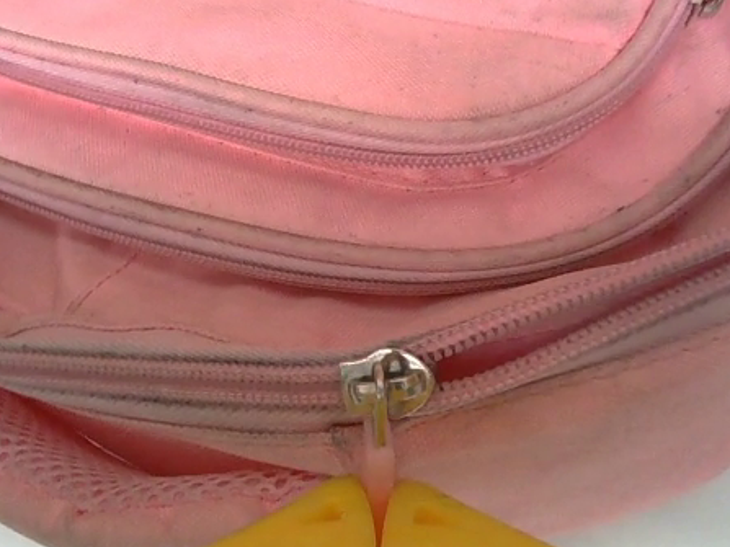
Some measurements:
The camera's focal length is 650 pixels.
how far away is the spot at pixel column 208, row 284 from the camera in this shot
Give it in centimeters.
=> 14.4cm
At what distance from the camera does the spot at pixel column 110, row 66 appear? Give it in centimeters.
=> 14.7cm
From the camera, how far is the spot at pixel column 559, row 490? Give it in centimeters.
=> 12.5cm
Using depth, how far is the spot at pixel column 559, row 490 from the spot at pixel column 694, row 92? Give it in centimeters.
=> 8.7cm
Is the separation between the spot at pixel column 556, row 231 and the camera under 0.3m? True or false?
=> True
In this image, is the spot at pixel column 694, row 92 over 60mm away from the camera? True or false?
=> True
